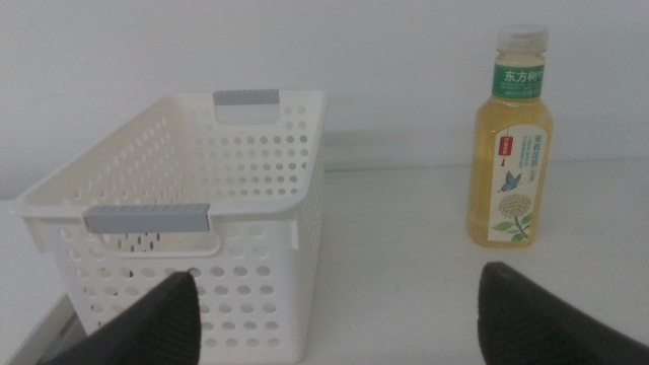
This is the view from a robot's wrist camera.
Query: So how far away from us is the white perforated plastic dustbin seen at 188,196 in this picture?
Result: 53 cm
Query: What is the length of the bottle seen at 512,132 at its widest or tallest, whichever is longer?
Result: 21 cm
